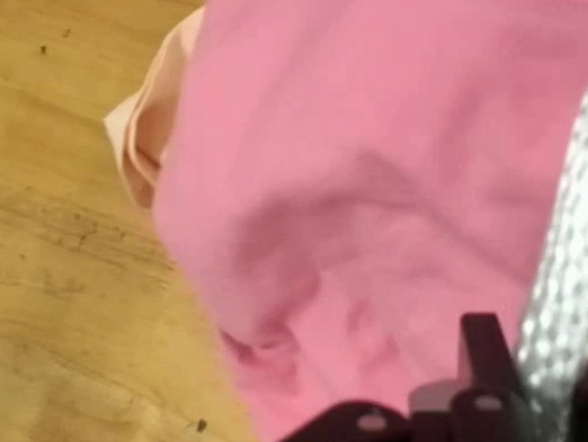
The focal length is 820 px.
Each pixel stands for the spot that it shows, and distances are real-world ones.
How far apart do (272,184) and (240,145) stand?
1.7 centimetres

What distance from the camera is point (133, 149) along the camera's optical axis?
354mm

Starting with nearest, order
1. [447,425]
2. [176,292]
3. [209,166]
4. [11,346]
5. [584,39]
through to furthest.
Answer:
[447,425]
[584,39]
[209,166]
[176,292]
[11,346]

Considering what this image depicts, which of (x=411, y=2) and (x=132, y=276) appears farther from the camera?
(x=132, y=276)

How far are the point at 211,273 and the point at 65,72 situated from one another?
0.691 feet

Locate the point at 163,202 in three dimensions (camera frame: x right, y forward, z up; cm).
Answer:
(-4.1, 26.5, 0.6)

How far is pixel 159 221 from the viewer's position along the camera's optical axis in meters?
0.270

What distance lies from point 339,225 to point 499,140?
5.7 centimetres

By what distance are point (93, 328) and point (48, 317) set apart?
1.15 inches

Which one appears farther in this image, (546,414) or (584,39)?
(584,39)

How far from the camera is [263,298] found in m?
0.268

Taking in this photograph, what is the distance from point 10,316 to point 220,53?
24.9 cm

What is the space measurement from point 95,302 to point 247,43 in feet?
0.700

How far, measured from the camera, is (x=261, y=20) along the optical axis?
228 mm

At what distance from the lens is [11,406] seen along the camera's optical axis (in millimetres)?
423

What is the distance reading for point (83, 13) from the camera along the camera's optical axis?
431 mm

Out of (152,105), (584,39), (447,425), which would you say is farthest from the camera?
(152,105)

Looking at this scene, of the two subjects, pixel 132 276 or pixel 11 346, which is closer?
pixel 132 276

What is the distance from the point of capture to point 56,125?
16.97 inches

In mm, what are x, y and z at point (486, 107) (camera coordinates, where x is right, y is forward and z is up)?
(44, 183, 26)

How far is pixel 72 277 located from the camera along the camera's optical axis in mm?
414

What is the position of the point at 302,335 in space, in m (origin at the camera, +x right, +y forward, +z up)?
(0.003, 0.285, -0.040)

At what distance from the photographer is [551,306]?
13.9cm
